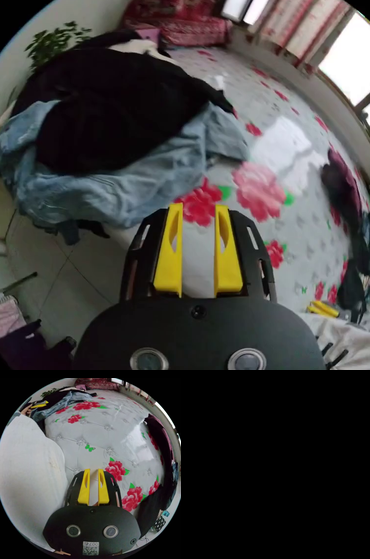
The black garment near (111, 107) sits 22 cm from the camera.
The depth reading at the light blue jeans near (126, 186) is 27 cm.
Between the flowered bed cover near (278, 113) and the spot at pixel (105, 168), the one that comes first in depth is the spot at pixel (105, 168).
